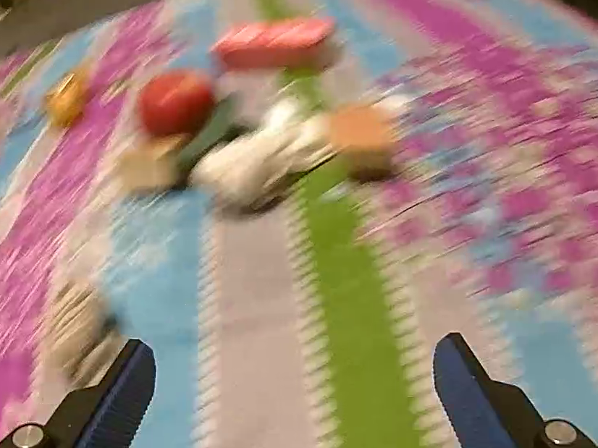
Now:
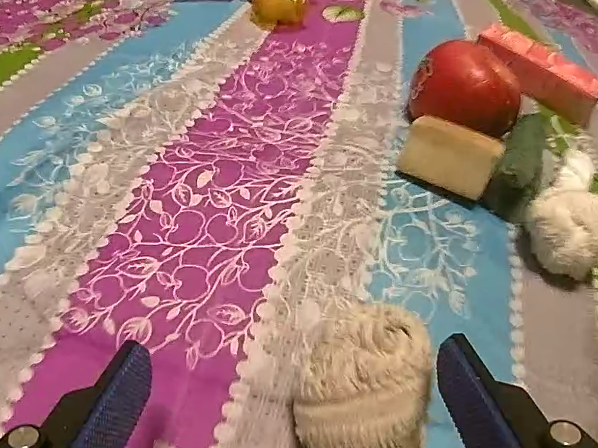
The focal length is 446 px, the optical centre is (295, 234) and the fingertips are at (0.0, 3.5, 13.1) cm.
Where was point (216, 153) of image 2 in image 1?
[26, 234]
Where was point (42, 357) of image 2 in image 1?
out of view
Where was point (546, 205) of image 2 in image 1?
[202, 169]
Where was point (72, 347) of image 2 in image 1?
out of view
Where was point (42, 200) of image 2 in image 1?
out of view
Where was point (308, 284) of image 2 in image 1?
[67, 288]
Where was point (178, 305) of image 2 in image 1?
[8, 329]
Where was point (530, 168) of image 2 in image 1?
[209, 142]
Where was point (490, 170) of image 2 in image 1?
[175, 161]
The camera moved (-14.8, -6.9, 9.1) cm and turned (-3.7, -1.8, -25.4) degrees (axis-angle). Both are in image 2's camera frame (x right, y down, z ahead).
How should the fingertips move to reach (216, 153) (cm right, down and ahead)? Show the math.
In image 1: (26, 234)
Lens distortion: too large to triangulate
Depth ≈ 23.2 cm
Right of the camera = (x − centre x) × depth / focal length = (216 − 295) × 23.2 / 446 = -4.1 cm
Down from the camera = (y − centre y) × depth / focal length = (153 − 234) × 23.2 / 446 = -4.2 cm
From the fingertips = (right, down, depth) − fingertips = (-4.1, -4.2, 23.2) − (0.0, 3.5, 13.1) = (-4.1, -7.7, 10.1) cm
Between the fingers? no
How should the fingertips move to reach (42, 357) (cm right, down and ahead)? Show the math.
In image 1: out of view, so can't triangulate
Depth ≈ 14.7 cm
Right of the camera ≈ -9.8 cm
Down from the camera ≈ 4.7 cm
From the fingertips = (right, down, depth) − fingertips = (-9.8, 4.7, 14.7) − (0.0, 3.5, 13.1) = (-9.8, 1.2, 1.6) cm
Between the fingers? no
